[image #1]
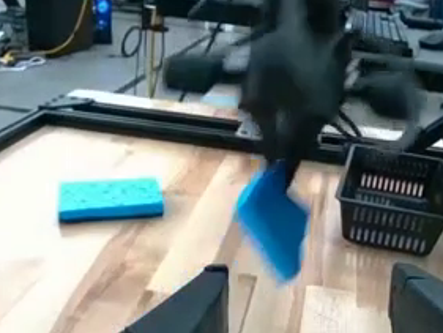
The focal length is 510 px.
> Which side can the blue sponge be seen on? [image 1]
Left.
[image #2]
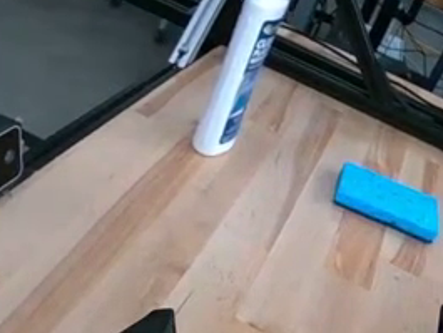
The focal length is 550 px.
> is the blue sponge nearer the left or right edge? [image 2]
Right.
